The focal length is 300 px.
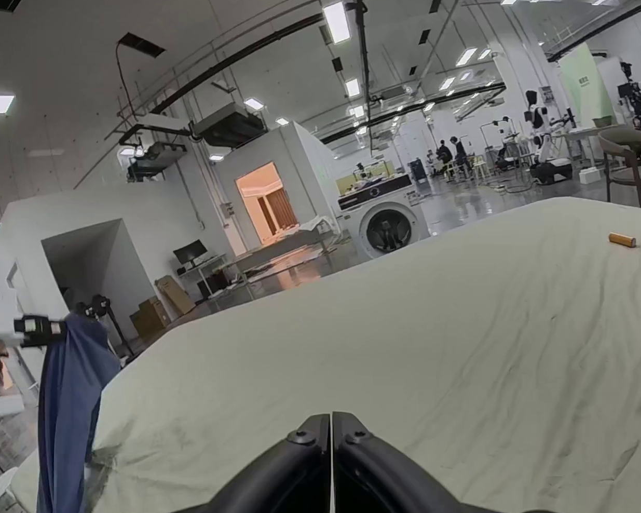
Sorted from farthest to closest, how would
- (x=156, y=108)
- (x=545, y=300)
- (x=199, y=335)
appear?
(x=156, y=108), (x=199, y=335), (x=545, y=300)

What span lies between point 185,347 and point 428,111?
8.853 m

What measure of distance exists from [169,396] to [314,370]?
1.402 ft

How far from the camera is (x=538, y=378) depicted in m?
0.270

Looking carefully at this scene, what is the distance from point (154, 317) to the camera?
16.829 feet

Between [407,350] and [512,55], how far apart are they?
7.787 metres

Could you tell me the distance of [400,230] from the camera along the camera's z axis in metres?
2.297

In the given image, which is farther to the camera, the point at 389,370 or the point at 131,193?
the point at 131,193

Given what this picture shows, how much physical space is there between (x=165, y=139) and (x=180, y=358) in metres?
7.154

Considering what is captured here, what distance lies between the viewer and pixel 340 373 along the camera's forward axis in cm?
48.5

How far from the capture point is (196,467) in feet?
1.176

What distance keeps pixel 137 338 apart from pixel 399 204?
589.9 centimetres

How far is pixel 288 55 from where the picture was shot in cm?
716.4

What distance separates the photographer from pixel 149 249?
5.500 meters

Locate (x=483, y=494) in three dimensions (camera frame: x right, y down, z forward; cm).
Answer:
(14.5, 21.0, 17.6)

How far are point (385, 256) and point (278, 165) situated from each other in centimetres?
658.4

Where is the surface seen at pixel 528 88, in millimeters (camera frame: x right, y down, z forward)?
(4594, -3995, 4942)

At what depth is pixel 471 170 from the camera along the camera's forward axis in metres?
7.347

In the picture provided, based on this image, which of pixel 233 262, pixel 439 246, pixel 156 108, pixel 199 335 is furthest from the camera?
pixel 156 108

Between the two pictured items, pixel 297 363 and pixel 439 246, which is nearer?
pixel 297 363

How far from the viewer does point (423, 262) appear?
0.871m

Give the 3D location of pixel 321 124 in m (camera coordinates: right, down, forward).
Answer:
(-0.004, -4.168, 8.766)

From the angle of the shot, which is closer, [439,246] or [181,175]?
[439,246]
